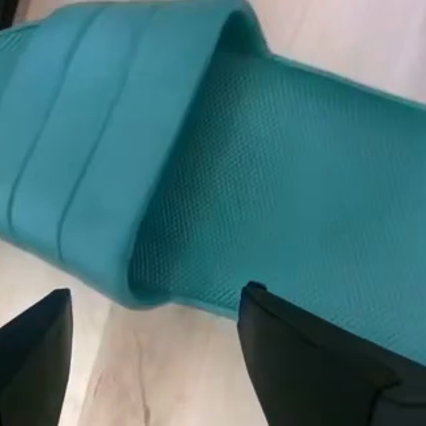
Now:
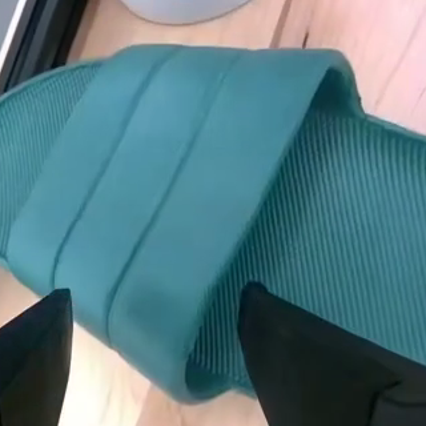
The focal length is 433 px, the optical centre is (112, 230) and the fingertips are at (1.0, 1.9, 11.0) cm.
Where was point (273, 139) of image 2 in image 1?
[187, 74]
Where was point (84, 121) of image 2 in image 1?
[27, 74]
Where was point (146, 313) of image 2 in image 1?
[90, 230]
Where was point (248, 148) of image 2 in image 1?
[166, 84]
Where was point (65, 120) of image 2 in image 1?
[10, 76]
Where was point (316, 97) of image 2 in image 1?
[221, 40]
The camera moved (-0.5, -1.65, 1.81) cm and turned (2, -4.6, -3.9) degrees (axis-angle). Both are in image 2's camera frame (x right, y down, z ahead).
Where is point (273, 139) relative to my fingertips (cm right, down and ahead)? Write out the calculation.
In image 1: (187, 74)
Lens distortion: small
Corrected for the turn = (187, 74) rotated by (-2, 4.6, 3.9) degrees = (232, 95)
Disparity in y = 95 - 139 = -44 px
Pixels from centre = 95 - 230 = -135 px
Depth = (focal length · move down - pixels from centre · move ahead) / disparity = (433 · (-1.65) - (-135) · 1.81) / (-44) = (-714.45 - (-244.35)) / (-44) = -470.1 / (-44) = 10.7 cm
Right of the camera = (x - centre x) · depth / focal length = (273 - 112) · 10.7 / 433 = 4.0 cm
Down from the camera = (y - centre y) · depth / focal length = (139 - 230) · 10.7 / 433 = -2.2 cm
From the fingertips = (right, down, depth) - fingertips = (4.0, -2.2, 10.7) - (1.0, 1.9, 11.0) = (3.0, -4.1, -0.3) cm
Between the fingers? no
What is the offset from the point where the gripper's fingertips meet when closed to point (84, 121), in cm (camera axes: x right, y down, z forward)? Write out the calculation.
In image 1: (27, 74)
Lens distortion: small
Corrected for the turn = (27, 74) rotated by (-2, 4.6, 3.9) degrees = (73, 88)
Disparity in y = 88 - 121 = -33 px
Pixels from centre = 88 - 230 = -142 px
Depth = (focal length · move down - pixels from centre · move ahead) / disparity = (433 · (-1.65) - (-142) · 1.81) / (-33) = (-714.45 - (-257.02)) / (-33) = -457.43 / (-33) = 13.9 cm
Right of the camera = (x - centre x) · depth / focal length = (84 - 112) · 13.9 / 433 = -0.9 cm
Down from the camera = (y - centre y) · depth / focal length = (121 - 230) · 13.9 / 433 = -3.5 cm
From the fingertips = (right, down, depth) - fingertips = (-0.9, -3.5, 13.9) - (1.0, 1.9, 11.0) = (-1.9, -5.4, 2.9) cm
Between the fingers? no
